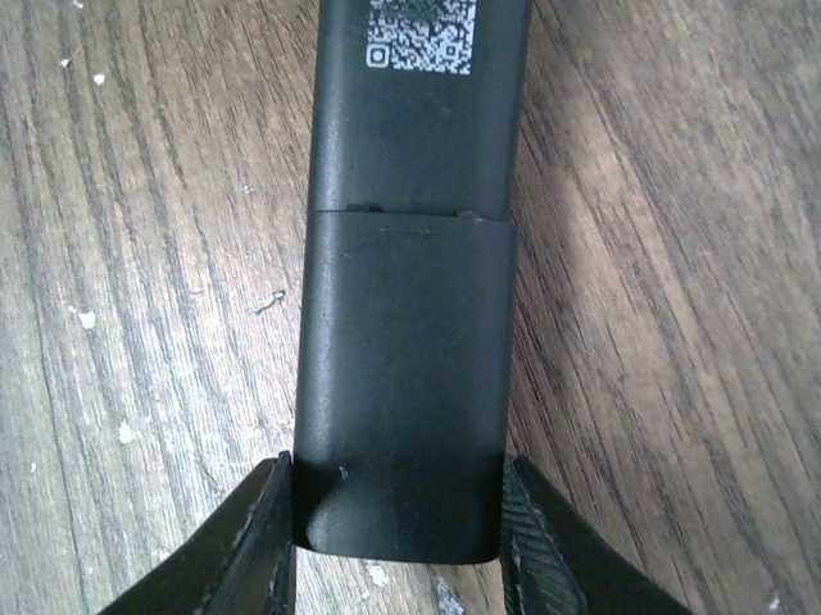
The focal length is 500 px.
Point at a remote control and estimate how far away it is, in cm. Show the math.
Location: (404, 372)
Endpoints: (304, 272), (512, 283)
Span in pixels = √((512 - 304)² + (283 - 272)²) = 208 px
Physical span ≈ 3.7 cm
Distance from the camera = focal length · physical span / span in pixels = 500 · 3.7 / 208 = 8.9 cm
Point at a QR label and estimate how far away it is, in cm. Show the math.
Location: (423, 32)
Endpoints: (366, 29), (474, 38)
Span in pixels = √((474 - 366)² + (38 - 29)²) = 108 px
Physical span ≈ 1.9 cm
Distance from the camera = focal length · physical span / span in pixels = 500 · 1.9 / 108 = 8.8 cm
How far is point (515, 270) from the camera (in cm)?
9.2
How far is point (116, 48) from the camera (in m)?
0.142
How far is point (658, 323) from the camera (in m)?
0.105
